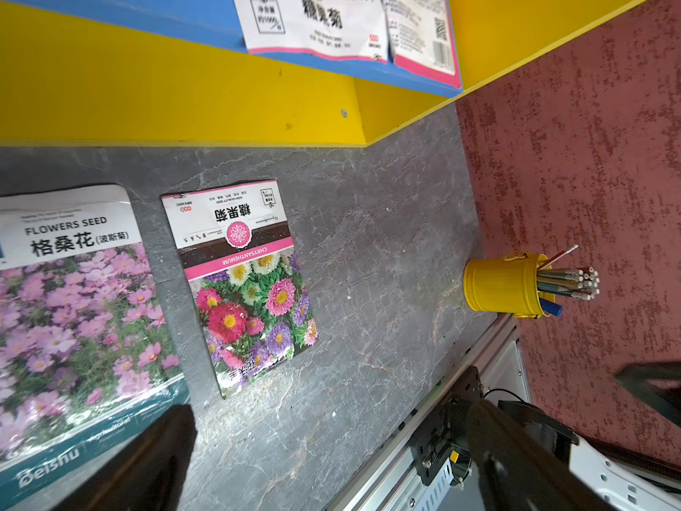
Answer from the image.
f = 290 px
Which is farther away in this picture, the mixed-flower seed packet seen at (250,287) or the point at (589,311)? Use a full sentence. Comparing the point at (589,311) and the mixed-flower seed packet seen at (250,287), the more distant object is the point at (589,311).
Which is farther away in this picture, the point at (349,206) or the point at (78,444)? Use a full sentence. Comparing the point at (78,444) and the point at (349,206), the more distant object is the point at (349,206).
Which is farther away in this picture, the point at (298,140) or the point at (70,423)? Use a full sentence. Comparing the point at (70,423) and the point at (298,140), the more distant object is the point at (298,140).
Report the point-to-point distance between the point at (349,206) and the mixed-flower seed packet seen at (250,287). Use a full sentence. The mixed-flower seed packet seen at (250,287) lies at a distance from the point at (349,206) of about 0.162 meters.
